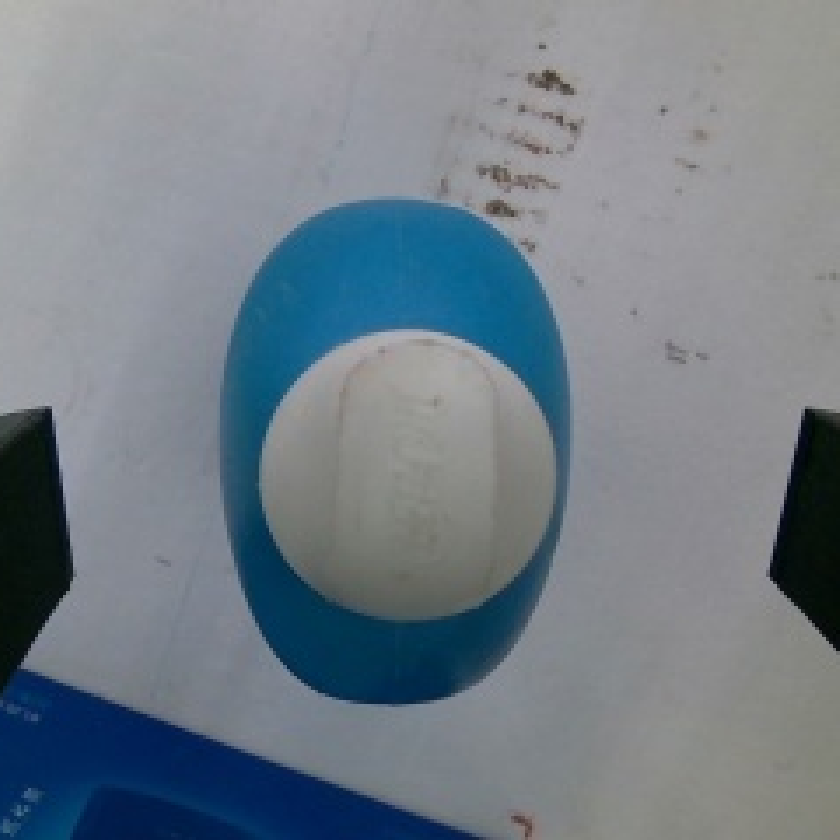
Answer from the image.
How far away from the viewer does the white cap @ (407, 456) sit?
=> 7.3 cm.
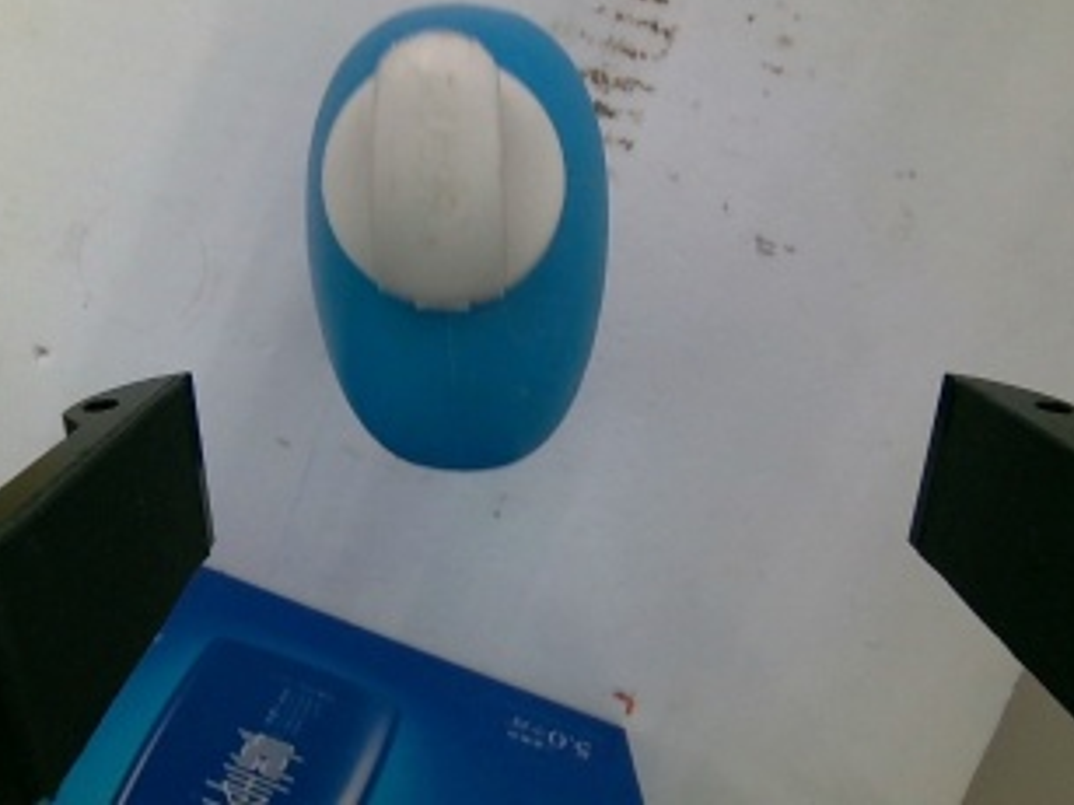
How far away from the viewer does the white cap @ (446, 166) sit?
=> 9.2 cm.
